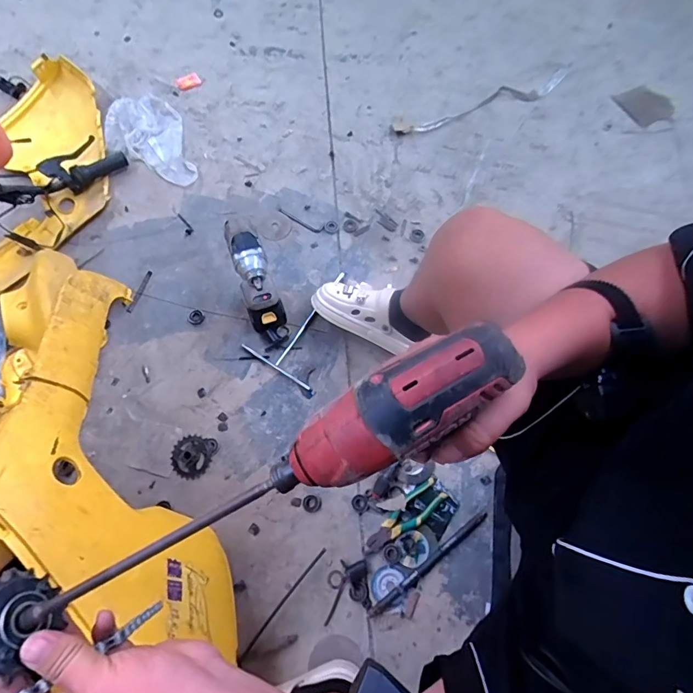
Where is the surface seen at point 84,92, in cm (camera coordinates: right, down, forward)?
(-77.4, -75.1, 127.0)

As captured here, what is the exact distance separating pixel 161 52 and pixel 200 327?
1023mm

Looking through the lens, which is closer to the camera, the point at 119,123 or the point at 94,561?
the point at 94,561

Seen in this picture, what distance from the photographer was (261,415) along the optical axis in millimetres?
961

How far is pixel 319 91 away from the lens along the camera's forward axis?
1429 millimetres

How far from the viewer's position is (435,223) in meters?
1.23

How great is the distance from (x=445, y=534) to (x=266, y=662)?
41.0cm

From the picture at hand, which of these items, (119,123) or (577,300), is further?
(119,123)

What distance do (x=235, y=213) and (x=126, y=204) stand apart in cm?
29.9

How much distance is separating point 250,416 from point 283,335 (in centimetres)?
20.6

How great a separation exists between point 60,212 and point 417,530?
1.20 meters

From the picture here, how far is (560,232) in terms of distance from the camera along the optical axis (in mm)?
1286

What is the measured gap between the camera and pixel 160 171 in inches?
47.76

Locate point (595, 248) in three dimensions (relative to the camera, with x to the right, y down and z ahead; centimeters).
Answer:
(76.0, -29.9, 129.4)

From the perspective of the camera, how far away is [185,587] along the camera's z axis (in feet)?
2.23

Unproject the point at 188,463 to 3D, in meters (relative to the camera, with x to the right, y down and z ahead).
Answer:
(-0.330, 0.245, 0.900)

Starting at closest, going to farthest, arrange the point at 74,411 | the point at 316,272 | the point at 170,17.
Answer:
1. the point at 74,411
2. the point at 316,272
3. the point at 170,17

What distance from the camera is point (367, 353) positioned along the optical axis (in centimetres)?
104.1

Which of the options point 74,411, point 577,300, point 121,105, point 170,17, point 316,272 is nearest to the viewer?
point 577,300

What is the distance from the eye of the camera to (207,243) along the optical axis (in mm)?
1135

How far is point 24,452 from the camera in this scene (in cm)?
59.1

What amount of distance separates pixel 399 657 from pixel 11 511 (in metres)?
0.69

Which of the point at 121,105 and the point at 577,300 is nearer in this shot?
the point at 577,300
